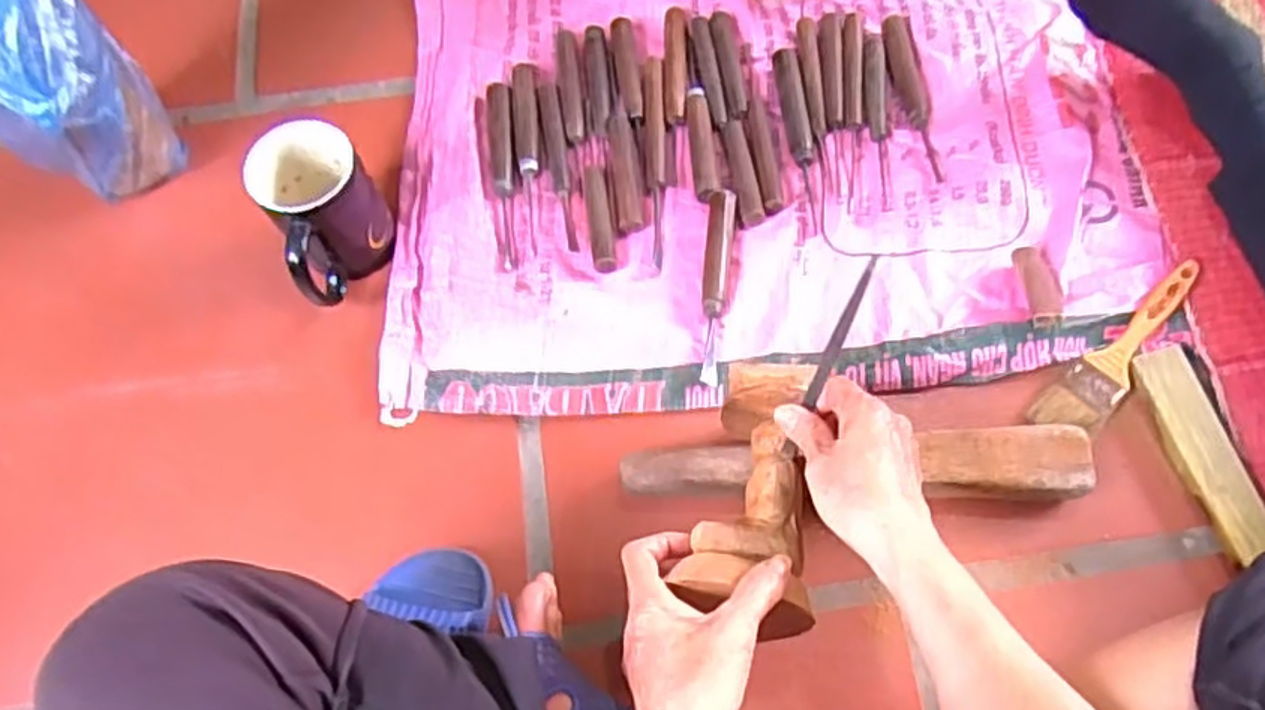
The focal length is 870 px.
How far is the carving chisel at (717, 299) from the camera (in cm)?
69.7
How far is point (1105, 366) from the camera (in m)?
0.659
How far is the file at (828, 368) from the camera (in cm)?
56.8
